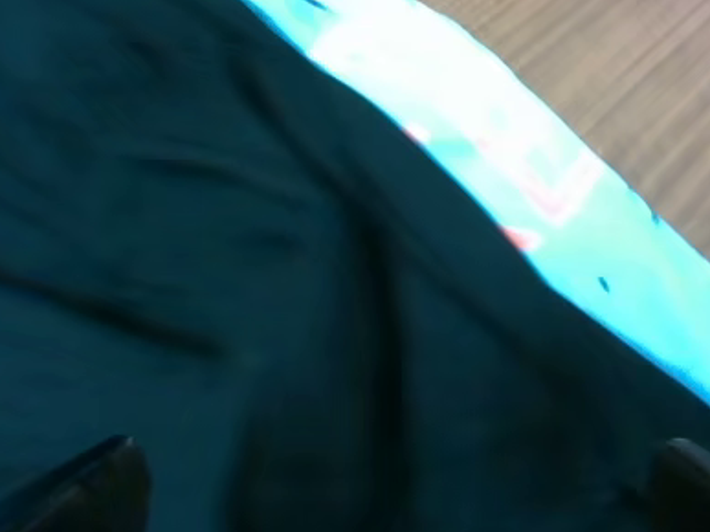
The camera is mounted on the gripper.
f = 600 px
Tell me how much farther the gripper must advance to line up with the dark cloth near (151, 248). I need it in cm. Format: JSON
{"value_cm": 11.9}
Left of the end effector or right of it, where's the dark cloth? Format: JSON
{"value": "left"}
